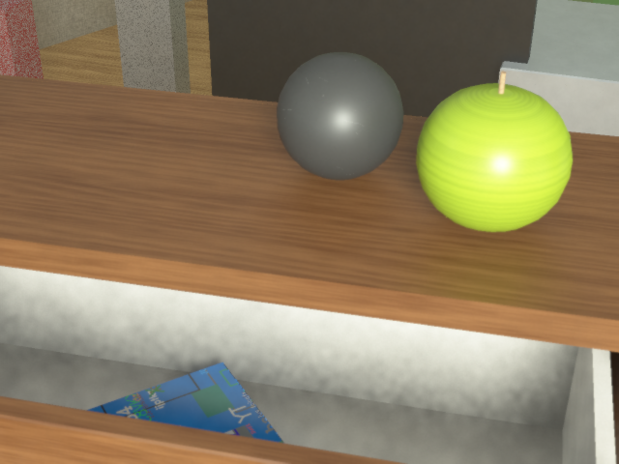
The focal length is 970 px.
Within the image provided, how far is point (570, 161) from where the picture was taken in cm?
45.4

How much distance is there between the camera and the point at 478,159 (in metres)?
0.436

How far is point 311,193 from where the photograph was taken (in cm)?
50.8

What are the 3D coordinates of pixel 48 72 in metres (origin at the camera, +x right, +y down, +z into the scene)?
(-1.029, -0.632, 3.829)

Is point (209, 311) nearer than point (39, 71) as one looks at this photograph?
Yes

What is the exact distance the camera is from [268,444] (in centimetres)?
38.1

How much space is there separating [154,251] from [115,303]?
0.142m

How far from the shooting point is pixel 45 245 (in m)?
0.467

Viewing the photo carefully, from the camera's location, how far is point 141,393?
1.794 ft

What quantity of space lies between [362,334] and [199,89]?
3.221 meters

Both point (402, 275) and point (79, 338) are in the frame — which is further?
point (79, 338)

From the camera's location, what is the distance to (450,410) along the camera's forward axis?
57.8 cm

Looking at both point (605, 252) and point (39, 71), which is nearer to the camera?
point (605, 252)

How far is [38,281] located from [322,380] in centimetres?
18.5

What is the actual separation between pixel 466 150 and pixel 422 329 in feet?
0.477

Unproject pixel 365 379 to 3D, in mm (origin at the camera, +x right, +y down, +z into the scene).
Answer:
(33, 88, 580)

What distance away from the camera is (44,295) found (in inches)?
23.69
